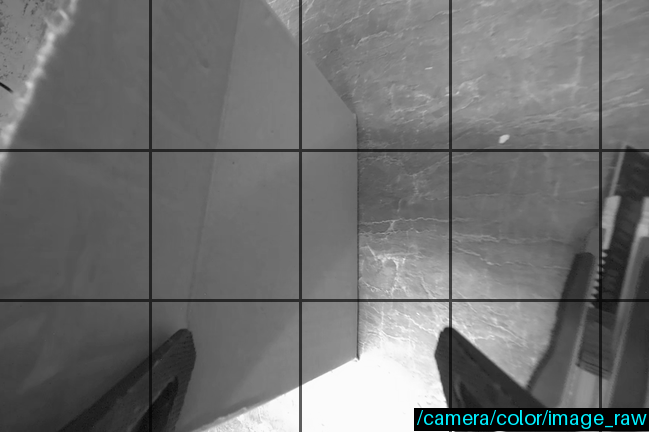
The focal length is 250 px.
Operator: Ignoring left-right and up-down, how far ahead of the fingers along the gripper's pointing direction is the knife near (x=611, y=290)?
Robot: Approx. 42 millimeters.
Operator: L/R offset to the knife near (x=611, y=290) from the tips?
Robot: Should be 170 millimeters to the right.
